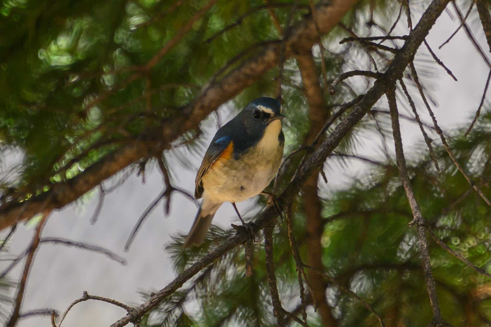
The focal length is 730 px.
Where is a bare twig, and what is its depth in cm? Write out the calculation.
Position in the image: (297, 262)
Edge pixels: (289, 206), (306, 322)
Size in the image = sqrt((306 - 289)^2 + (322 - 206)^2) = 117 px
Actual size ≈ 8.1 cm
Distance from the camera = focal length * actual size / size in the image = 730 * 8.1 / 117 = 50.5 cm
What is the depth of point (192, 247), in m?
0.734
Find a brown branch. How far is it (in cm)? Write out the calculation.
Position in the image: (26, 271)
Edge pixels: (11, 326), (45, 211)
Size in the image = sqrt((45 - 11)^2 + (326 - 211)^2) = 120 px
Actual size ≈ 10.5 cm
Distance from the camera = focal length * actual size / size in the image = 730 * 10.5 / 120 = 63.9 cm
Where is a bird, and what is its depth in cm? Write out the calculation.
Position in the image: (238, 163)
Edge pixels: (185, 247), (278, 101)
Size in the image = sqrt((278 - 185)^2 + (247 - 101)^2) = 173 px
Actual size ≈ 14.9 cm
Distance from the camera = focal length * actual size / size in the image = 730 * 14.9 / 173 = 62.9 cm
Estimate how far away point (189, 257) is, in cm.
73.4
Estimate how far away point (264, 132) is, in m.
0.620
